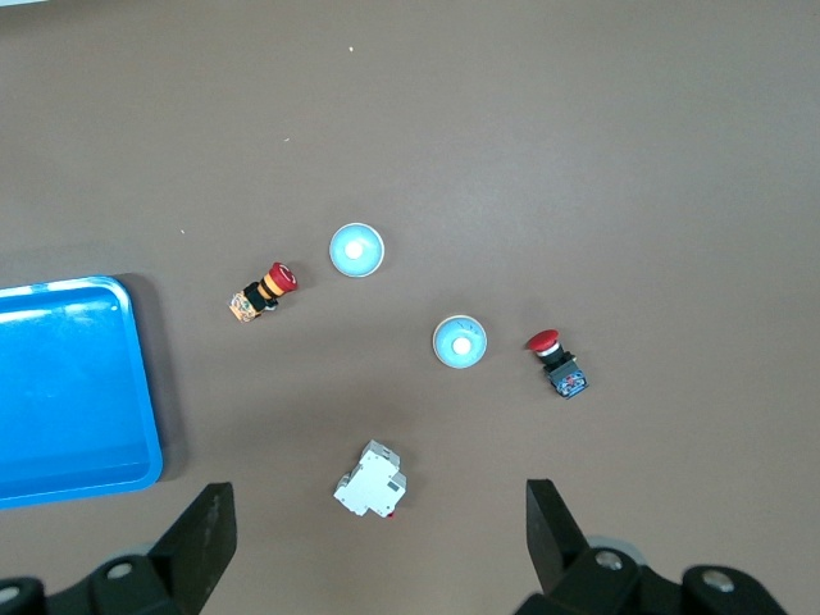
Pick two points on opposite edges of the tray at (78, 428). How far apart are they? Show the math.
Physical size ≈ 26.1 cm
Opposite edges: (54, 281), (83, 496)
Size in the image = √((83 − 54)² + (496 − 281)²) = 217 px
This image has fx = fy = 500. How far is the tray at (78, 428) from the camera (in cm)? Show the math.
Depth = focal length × physical size / size in the image = 500 × 26.1 / 217 = 60.1 cm
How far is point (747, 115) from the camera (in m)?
0.57
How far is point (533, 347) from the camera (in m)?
0.58
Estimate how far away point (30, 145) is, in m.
0.58
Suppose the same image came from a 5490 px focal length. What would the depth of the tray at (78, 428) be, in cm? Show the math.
Depth = focal length × physical size / size in the image = 5490 × 26.1 / 217 = 660.3 cm
